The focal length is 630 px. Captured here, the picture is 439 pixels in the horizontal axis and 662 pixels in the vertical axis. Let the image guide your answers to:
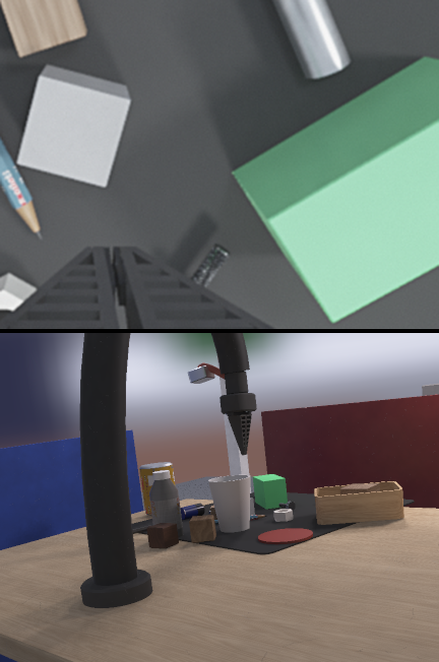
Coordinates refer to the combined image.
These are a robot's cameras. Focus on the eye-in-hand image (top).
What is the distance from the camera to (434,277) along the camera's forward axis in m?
0.320

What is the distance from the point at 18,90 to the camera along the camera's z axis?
10.25 inches

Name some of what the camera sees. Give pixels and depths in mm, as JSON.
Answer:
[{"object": "block", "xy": [42, 11], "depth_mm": 228}, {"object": "cube", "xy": [74, 126], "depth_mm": 234}]

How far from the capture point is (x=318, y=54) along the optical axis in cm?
26.3

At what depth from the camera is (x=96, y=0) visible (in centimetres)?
25.7

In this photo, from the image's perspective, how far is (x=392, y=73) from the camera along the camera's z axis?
29.0 centimetres

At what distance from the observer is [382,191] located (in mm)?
237
